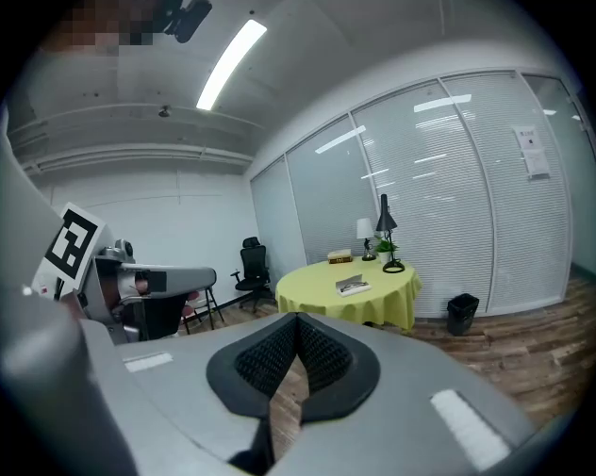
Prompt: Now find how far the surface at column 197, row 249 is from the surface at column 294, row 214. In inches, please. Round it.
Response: ~69 in

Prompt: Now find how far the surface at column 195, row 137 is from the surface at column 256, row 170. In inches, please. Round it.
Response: ~55 in

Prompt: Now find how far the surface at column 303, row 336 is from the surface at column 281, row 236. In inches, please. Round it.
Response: ~92 in

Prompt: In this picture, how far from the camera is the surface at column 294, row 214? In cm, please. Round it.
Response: ~213 cm

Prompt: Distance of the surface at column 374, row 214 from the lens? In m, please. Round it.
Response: ~1.38 m

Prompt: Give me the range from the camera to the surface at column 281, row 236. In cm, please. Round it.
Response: ~240 cm

